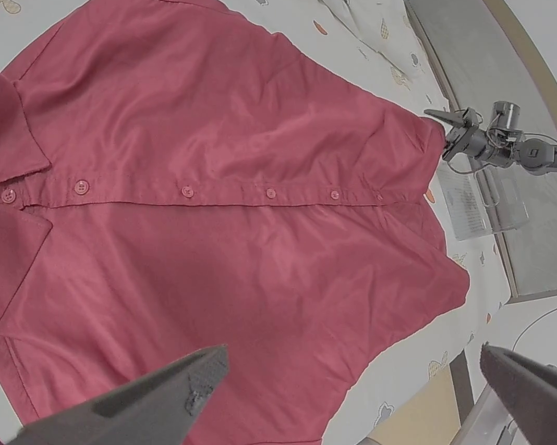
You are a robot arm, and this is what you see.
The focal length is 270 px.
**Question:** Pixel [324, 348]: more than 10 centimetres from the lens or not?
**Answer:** yes

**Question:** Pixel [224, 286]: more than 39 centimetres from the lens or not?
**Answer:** no

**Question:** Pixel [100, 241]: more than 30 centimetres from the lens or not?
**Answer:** no

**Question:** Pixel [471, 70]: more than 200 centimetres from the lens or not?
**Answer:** no

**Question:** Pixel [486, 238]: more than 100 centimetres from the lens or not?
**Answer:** no

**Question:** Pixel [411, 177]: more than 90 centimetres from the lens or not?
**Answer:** no

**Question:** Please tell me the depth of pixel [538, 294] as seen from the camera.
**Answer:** about 61.1 centimetres

